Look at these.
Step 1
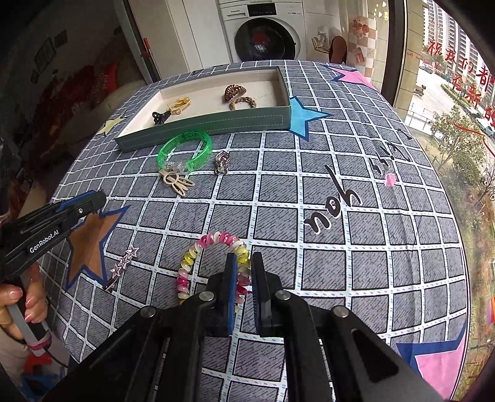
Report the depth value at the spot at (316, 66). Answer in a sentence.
The image puts the spot at (316, 66) at a depth of 38.7 cm.
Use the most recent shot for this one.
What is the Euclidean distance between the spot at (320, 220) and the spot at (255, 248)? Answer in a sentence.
The actual distance between the spot at (320, 220) and the spot at (255, 248) is close to 6.3 cm.
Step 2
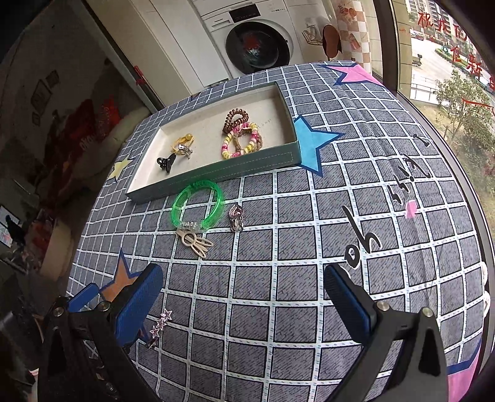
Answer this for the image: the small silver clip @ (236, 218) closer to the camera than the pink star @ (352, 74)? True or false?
True.
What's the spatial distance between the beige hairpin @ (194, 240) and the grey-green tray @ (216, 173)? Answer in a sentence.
As the crow flies, the beige hairpin @ (194, 240) to the grey-green tray @ (216, 173) is 9.1 cm.
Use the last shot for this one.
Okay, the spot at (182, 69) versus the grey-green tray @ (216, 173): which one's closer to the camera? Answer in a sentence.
Looking at the spot at (182, 69) and the grey-green tray @ (216, 173), the camera sits closer to the grey-green tray @ (216, 173).
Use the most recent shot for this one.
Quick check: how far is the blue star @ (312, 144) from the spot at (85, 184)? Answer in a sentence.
The straight-line distance between the blue star @ (312, 144) and the spot at (85, 184) is 194.9 cm.
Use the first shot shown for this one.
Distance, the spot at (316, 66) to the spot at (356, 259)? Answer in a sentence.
The spot at (316, 66) and the spot at (356, 259) are 52.4 cm apart.
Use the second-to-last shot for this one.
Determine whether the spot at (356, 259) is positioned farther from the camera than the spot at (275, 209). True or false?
False.
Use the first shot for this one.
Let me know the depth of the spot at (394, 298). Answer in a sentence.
The depth of the spot at (394, 298) is 10.9 cm.
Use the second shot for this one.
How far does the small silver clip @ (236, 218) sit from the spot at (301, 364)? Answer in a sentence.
Taking depth into account, the spot at (301, 364) and the small silver clip @ (236, 218) are 16.5 cm apart.
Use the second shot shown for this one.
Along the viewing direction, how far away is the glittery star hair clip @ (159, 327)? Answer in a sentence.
The camera is separated from the glittery star hair clip @ (159, 327) by 17.5 cm.
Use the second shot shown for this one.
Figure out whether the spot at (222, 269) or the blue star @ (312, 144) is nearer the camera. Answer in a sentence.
The nearer to the camera, of the blue star @ (312, 144) and the spot at (222, 269), is the spot at (222, 269).
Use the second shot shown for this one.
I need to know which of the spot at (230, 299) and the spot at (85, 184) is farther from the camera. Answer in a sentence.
Between the spot at (230, 299) and the spot at (85, 184), the more distant from the lens is the spot at (85, 184).
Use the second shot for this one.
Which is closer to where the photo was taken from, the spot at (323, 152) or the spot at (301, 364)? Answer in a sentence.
In the comparison between the spot at (323, 152) and the spot at (301, 364), the closer to the camera is the spot at (301, 364).
